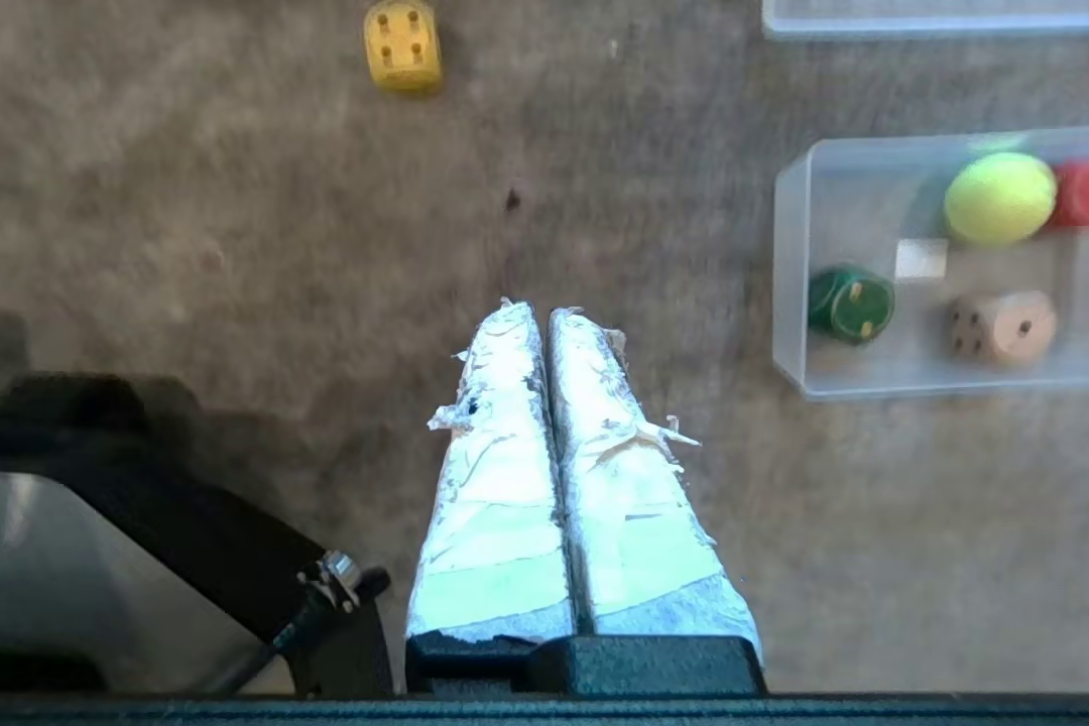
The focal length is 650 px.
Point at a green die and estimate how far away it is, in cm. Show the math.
Location: (852, 295)
Opposite edges: (835, 338), (863, 269)
Span in pixels = √((863 - 835)² + (338 - 269)²) = 74 px
True span ≈ 5.4 cm
Distance from the camera = focal length · true span / span in pixels = 650 · 5.4 / 74 = 47.4 cm
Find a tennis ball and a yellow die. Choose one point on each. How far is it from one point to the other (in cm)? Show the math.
Tennis ball: pixel (1000, 200), depth ≈ 46.9 cm
Yellow die: pixel (399, 31), depth ≈ 46.5 cm
Gap in the image plane ≈ 45.1 cm
Depth gap = 46.9 - 46.5 = 0.4 cm
Total distance = √(gap in the image plane² + depth gap²) = √(45.1² + 0.4²) = 45.1 cm
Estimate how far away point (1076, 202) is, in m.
0.474
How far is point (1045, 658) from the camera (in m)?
0.585
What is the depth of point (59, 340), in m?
0.555
